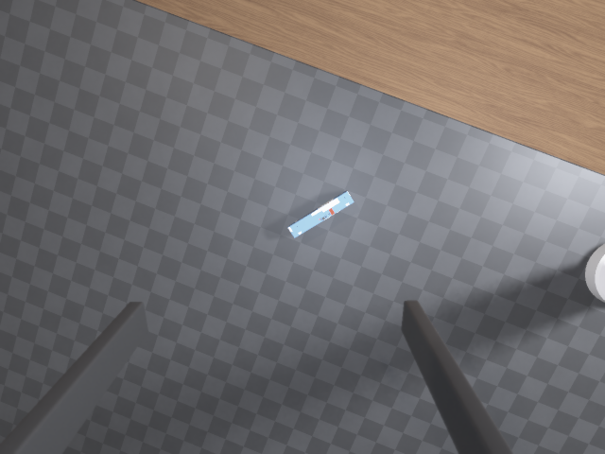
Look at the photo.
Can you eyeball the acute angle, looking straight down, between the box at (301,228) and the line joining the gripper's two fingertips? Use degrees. 32°
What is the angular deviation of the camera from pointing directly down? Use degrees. 9°
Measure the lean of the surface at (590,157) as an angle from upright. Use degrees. 90°
